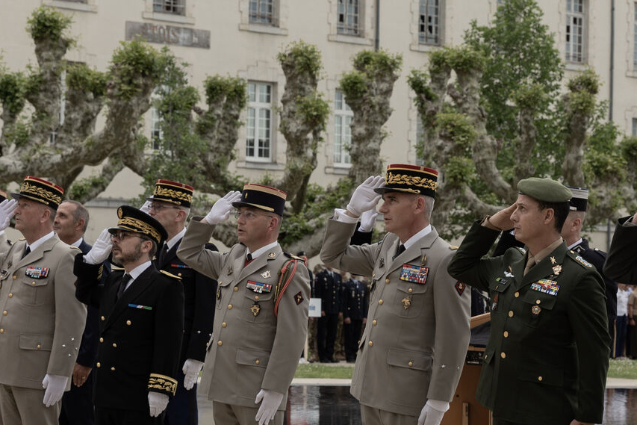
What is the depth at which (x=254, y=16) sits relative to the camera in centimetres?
4999

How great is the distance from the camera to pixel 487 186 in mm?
39938

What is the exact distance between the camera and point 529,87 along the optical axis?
40.2 metres

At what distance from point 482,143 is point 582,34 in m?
20.3

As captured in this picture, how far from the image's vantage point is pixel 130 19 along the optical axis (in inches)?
1864

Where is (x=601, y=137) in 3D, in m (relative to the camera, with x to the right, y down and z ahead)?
(8.42, -2.22, 48.71)

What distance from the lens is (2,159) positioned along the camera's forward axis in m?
33.1

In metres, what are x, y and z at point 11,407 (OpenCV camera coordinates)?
(-1.81, 1.15, 9.62)

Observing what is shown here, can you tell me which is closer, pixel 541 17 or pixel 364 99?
pixel 364 99

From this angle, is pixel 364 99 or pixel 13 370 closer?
pixel 13 370

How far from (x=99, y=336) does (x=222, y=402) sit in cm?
118

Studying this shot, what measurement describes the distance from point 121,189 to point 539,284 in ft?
132

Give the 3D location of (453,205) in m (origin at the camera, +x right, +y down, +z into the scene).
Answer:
(3.23, -0.16, 39.05)

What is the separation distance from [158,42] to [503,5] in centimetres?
1064

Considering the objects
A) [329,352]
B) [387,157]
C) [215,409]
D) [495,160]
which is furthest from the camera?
[387,157]

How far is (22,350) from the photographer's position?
9.47 meters

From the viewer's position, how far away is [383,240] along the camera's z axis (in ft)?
27.0

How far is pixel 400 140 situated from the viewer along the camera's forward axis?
52427 millimetres

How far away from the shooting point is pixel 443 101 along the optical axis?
135 ft

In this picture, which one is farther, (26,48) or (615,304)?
(26,48)

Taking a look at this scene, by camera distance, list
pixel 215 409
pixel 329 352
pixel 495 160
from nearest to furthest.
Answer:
pixel 215 409 < pixel 329 352 < pixel 495 160

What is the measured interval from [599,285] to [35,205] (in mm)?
4061

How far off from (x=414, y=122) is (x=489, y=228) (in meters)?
45.9
